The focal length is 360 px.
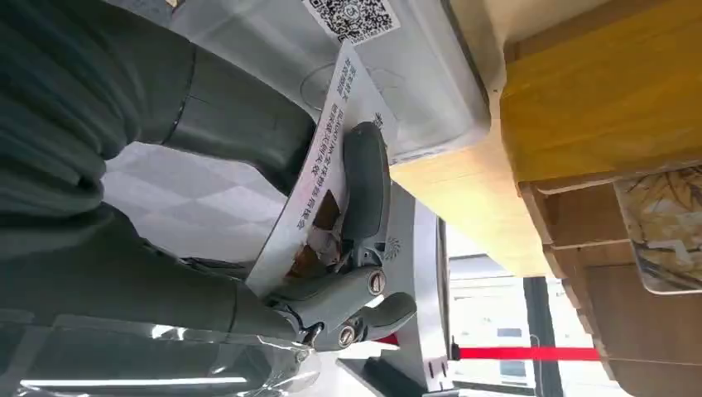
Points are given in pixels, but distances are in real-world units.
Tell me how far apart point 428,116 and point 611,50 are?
6.6cm

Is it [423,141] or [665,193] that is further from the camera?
[423,141]

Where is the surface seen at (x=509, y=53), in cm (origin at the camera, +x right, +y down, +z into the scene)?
(6.6, -6.2, 15.0)

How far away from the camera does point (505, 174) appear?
0.862ft

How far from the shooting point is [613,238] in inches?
5.09

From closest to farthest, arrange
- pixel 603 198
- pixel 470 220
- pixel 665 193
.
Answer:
pixel 665 193
pixel 603 198
pixel 470 220

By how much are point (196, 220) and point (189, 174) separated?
81.2cm

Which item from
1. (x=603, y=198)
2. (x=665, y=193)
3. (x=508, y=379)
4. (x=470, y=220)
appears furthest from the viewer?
(x=508, y=379)

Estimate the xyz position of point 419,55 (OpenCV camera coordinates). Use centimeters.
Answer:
(2.3, -4.9, 12.1)

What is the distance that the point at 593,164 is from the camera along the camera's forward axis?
0.11 m

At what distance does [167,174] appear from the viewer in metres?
2.11

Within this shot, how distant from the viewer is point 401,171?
26.2 cm

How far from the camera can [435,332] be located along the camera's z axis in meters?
1.26

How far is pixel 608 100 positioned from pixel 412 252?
1189 millimetres

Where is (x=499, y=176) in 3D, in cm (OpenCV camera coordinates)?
(11.0, -1.8, 26.6)

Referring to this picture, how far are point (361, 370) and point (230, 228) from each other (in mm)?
2064

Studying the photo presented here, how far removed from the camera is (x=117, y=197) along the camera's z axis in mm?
2462

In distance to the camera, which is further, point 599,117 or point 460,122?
point 460,122

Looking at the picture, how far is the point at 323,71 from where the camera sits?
131 mm

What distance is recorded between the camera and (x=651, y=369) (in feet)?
0.64

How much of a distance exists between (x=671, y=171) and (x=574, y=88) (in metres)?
0.04

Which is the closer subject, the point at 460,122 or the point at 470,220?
the point at 460,122
